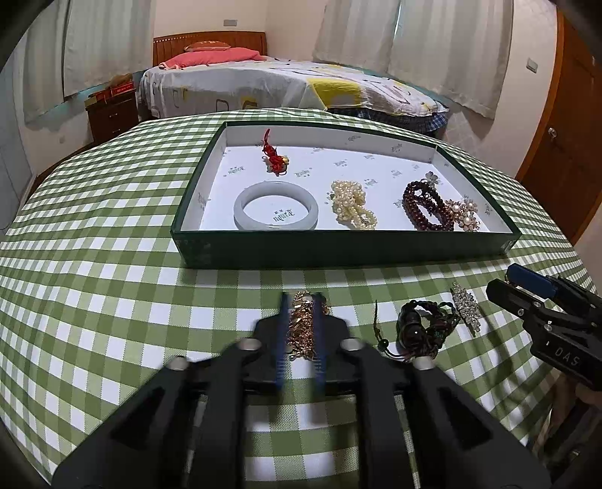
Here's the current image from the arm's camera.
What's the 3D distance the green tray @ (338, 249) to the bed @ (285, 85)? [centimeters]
~55.8cm
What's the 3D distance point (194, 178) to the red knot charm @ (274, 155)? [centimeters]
~10.8cm
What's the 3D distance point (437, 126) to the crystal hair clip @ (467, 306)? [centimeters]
~155.6cm
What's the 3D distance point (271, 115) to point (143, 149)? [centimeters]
~23.1cm
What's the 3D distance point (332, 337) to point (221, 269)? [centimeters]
~9.3cm
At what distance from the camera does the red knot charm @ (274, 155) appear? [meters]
~0.244m
